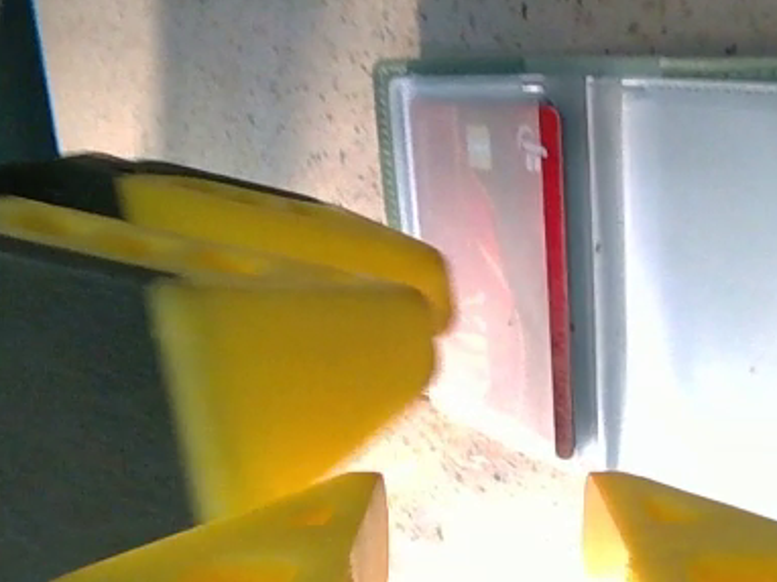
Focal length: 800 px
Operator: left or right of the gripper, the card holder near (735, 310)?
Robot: Right.
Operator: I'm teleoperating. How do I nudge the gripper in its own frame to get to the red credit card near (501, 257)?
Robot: 5 mm to the right, 22 mm down, 101 mm forward.
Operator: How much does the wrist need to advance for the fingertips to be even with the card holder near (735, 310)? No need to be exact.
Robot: 59 mm.
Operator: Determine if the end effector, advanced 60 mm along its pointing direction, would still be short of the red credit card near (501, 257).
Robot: Yep.
